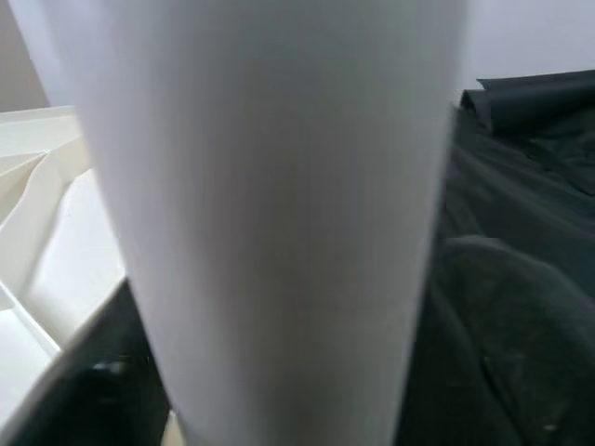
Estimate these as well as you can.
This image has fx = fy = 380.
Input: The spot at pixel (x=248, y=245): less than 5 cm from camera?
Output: No
